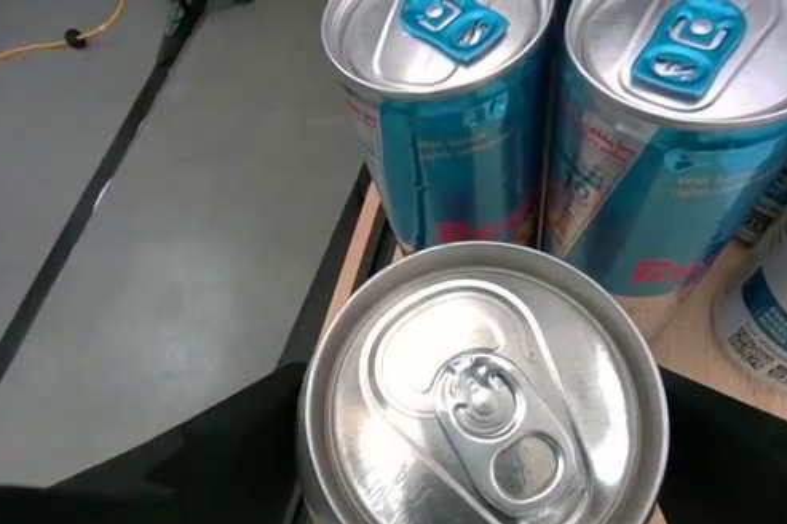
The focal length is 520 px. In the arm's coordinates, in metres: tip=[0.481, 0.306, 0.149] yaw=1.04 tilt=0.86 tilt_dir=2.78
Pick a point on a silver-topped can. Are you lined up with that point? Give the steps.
Silver-topped can: pixel (484, 419)
Where the gripper would land if lowered straight down: (461, 382)
Offset right in the picture ≈ 0.006 m
Offset up in the picture ≈ -0.014 m
Picture right, in the arm's axes = (cos(yaw), sin(yaw)) = (cos(1.04), sin(1.04)) = (0.506, 0.862)
Picture up, in the arm's axes = (-sin(yaw), cos(yaw)) = (-0.862, 0.506)
Move = offset right × picture right + offset up × picture up = 0.006 × (0.506, 0.862) + (-0.014) × (-0.862, 0.506) = (0.015, -0.002) m
Goal = tip + move = (0.481, 0.306) + (0.015, -0.002) = (0.496, 0.304) m
Length of the move = √(0.015² + (-0.002)²) = 0.015 m
Lined up (within 0.02 m)? 0.015 < 0.02, so yes
